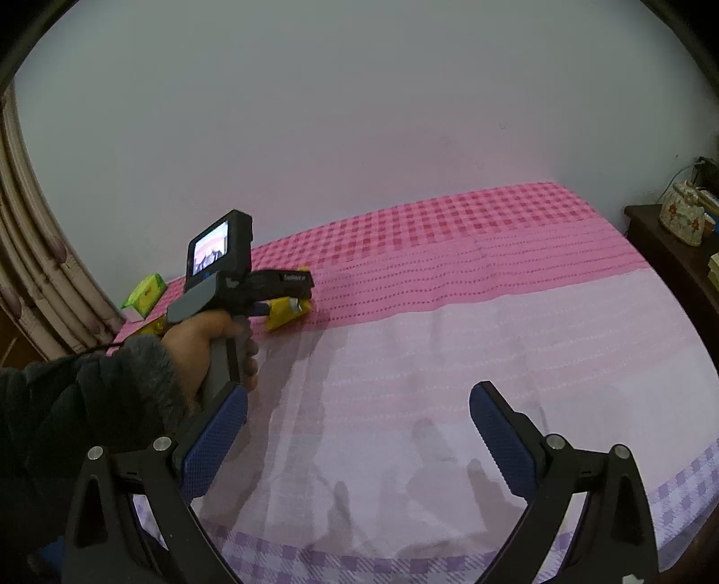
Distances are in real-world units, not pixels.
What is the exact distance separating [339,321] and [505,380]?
19.7cm

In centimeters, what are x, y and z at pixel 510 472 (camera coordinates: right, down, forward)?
(4.9, 5.4, 6.8)

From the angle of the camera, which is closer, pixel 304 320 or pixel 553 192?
pixel 304 320

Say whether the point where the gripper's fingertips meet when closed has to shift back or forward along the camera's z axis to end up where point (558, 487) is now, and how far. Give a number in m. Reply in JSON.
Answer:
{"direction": "back", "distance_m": 0.085}

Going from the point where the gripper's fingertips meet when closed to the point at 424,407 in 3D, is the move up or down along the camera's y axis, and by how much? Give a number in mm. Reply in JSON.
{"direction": "down", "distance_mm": 49}

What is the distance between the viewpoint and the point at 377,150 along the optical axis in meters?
0.447

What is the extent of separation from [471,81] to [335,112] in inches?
9.85

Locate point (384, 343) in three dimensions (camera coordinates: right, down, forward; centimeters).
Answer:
(2.6, 3.9, 28.4)

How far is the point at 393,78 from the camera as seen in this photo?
13.82 inches

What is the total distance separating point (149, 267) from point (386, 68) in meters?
0.828

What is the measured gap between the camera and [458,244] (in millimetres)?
366

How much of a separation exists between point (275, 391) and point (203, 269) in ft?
0.485

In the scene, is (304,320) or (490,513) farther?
(304,320)

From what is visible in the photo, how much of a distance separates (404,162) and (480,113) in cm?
17.6

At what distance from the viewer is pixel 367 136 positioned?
430 mm

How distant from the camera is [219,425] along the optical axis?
80 mm

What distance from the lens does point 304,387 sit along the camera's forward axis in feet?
0.901

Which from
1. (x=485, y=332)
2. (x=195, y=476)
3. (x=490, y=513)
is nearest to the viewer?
(x=195, y=476)

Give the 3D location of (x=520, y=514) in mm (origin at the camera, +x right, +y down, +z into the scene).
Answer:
(112, 144, 127)

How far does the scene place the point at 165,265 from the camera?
2.209ft

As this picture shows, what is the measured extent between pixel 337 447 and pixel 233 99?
580 mm

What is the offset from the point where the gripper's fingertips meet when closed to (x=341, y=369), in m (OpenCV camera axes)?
(-0.019, 0.028, 0.148)

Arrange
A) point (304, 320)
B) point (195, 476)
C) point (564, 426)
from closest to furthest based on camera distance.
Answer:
point (195, 476) → point (564, 426) → point (304, 320)

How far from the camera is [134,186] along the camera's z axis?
495mm

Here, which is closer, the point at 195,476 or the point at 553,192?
the point at 195,476

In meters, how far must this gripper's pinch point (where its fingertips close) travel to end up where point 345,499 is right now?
0.126

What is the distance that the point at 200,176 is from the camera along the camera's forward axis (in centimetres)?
49.1
